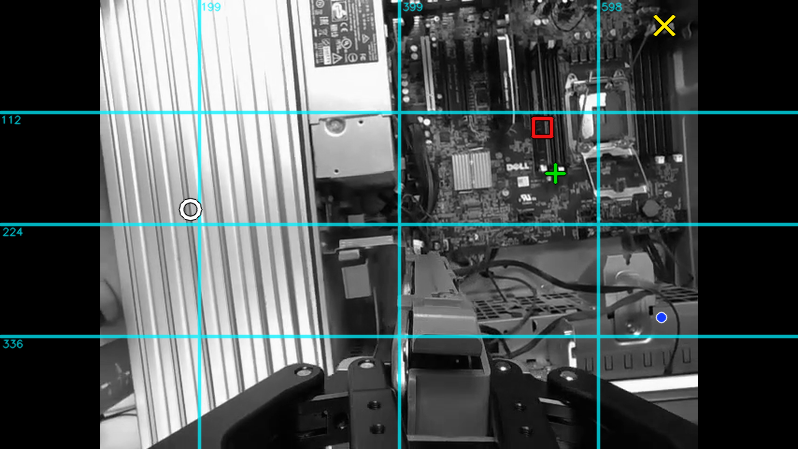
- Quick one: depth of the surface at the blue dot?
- 355 millimeters.
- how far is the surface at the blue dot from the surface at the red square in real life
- 236 millimeters.
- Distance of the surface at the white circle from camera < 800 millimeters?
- Yes.
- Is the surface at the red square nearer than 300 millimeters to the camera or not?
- No.
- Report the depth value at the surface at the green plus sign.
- 431 millimeters.
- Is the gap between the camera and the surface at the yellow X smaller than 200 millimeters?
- No.
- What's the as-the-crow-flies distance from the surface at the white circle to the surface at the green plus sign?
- 453 millimeters.
